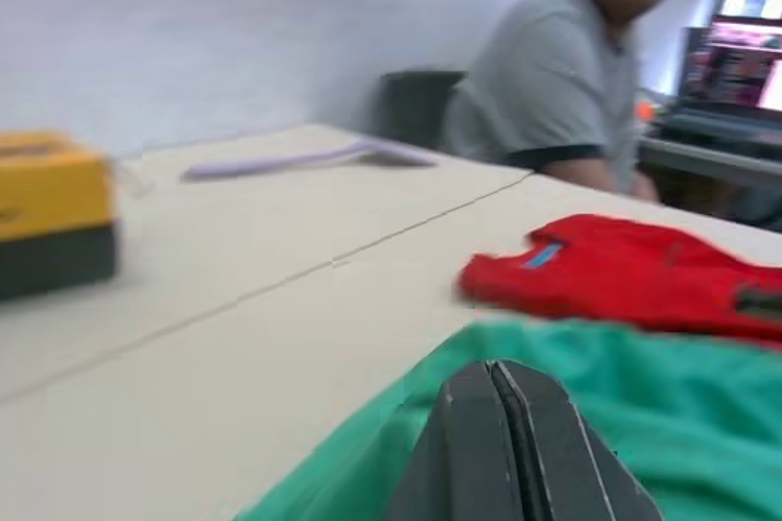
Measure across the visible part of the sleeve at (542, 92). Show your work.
True span ≈ 15.2 cm
Edges: (501, 97), (597, 87)
Span in pixels = √((597 - 501)² + (97 - 87)²) = 97 px
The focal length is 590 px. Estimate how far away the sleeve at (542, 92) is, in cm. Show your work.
Distance = focal length · true span / span in pixels = 590 · 15.2 / 97 = 92.5 cm
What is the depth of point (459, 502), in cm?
6.3
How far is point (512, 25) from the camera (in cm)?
94.5
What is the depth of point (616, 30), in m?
0.97
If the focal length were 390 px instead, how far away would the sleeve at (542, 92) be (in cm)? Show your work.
Distance = focal length · true span / span in pixels = 390 · 15.2 / 97 = 61.1 cm
